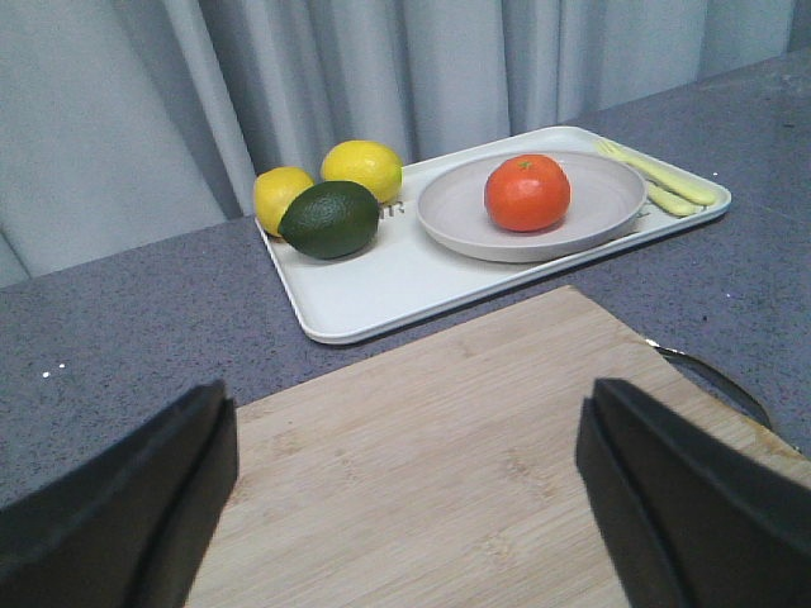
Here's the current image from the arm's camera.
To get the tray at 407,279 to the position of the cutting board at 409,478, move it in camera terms 0 inches right, 4 inches down and 7 inches back.
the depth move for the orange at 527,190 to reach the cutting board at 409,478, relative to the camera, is closer
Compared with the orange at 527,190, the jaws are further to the left in the image.
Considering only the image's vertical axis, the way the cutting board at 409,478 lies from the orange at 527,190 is down.
